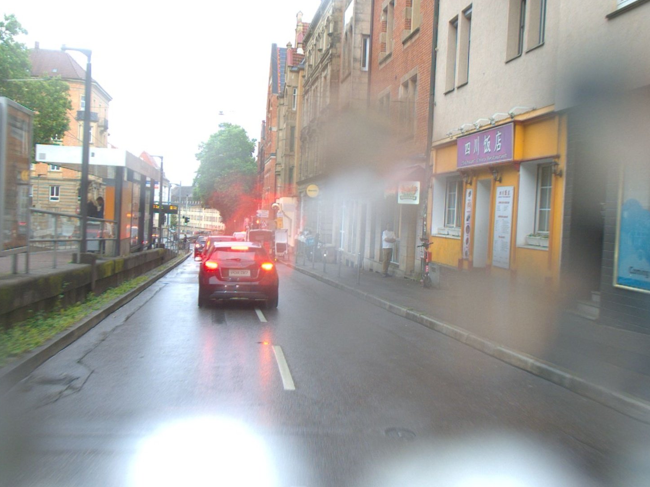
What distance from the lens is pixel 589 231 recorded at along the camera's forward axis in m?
13.2

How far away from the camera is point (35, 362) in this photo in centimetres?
798

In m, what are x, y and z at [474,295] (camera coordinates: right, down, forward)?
(3.61, 1.19, 17.68)

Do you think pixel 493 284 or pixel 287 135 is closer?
pixel 493 284

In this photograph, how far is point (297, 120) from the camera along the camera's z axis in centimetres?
6100

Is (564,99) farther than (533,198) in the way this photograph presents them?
No

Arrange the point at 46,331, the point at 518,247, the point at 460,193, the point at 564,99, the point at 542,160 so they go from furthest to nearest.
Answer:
the point at 460,193 > the point at 518,247 > the point at 542,160 > the point at 564,99 > the point at 46,331

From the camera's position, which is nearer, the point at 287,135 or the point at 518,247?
the point at 518,247

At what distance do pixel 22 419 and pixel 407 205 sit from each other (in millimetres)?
19663

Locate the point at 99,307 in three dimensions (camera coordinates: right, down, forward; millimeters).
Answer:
(-4227, 1149, 13373)

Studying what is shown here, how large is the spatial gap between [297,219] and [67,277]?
46018 mm

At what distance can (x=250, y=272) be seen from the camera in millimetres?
15135

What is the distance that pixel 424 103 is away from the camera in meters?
23.3

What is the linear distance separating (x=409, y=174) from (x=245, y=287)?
905cm

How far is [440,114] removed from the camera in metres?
21.5

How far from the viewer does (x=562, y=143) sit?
13644mm

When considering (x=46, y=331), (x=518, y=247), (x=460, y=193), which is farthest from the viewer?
(x=460, y=193)

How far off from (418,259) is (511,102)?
7907mm

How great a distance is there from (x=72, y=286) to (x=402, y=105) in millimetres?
16638

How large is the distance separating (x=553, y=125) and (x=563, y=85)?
97 centimetres

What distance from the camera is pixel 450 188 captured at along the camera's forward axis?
21.4 meters

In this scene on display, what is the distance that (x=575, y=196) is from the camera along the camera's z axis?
510 inches

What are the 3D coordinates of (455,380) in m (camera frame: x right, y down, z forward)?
(1.52, 1.53, 8.52)
